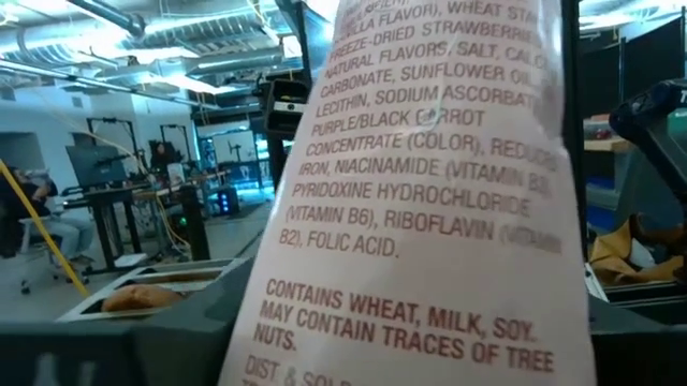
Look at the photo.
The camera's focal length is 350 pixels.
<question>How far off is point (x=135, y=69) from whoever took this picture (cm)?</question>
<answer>Looks like 487.6 cm.</answer>
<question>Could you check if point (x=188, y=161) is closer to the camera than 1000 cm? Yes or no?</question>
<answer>Yes</answer>
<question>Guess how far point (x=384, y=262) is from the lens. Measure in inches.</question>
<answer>Point (x=384, y=262) sits about 2.6 in away.</answer>
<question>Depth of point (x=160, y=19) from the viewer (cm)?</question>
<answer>Depth: 387.8 cm.</answer>
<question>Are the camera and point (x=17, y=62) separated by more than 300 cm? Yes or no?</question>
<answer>Yes</answer>
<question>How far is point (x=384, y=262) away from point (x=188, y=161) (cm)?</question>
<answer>Somewhere around 555.6 cm.</answer>
